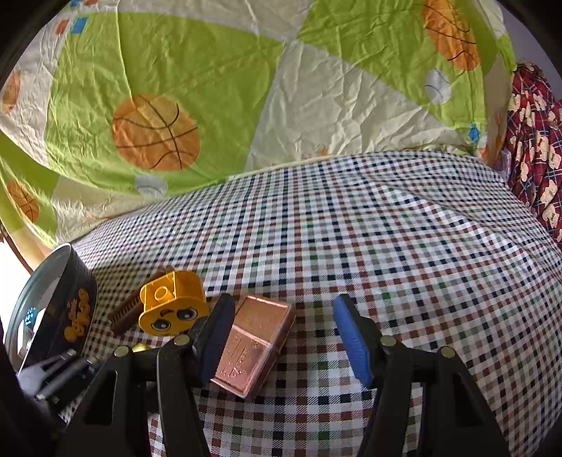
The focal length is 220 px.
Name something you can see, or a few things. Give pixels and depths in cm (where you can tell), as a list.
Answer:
- copper case (255, 346): 12.6 cm
- checked cloth (386, 229): 20.6 cm
- round black tin (67, 309)

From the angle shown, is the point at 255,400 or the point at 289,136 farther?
the point at 289,136

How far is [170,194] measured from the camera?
1.208 ft

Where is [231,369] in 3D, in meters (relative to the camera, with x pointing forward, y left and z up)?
(0.116, 0.033, -0.080)

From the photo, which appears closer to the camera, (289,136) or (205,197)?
(289,136)

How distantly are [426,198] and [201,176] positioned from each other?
35.2 cm

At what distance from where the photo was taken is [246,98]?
0.258 metres

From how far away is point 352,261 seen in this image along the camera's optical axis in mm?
185

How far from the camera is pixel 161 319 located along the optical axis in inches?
5.49

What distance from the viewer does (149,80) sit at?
7.96 inches

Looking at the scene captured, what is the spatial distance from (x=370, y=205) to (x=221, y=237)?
0.592 feet

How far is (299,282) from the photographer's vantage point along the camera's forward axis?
7.01 inches

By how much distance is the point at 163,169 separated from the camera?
319 millimetres

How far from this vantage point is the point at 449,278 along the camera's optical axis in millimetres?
146

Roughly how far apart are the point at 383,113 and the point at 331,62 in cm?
11.7

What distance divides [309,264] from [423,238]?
12.1cm

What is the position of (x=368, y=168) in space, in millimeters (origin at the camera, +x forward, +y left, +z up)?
(294, -128, 110)

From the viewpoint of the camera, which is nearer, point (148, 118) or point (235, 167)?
point (148, 118)
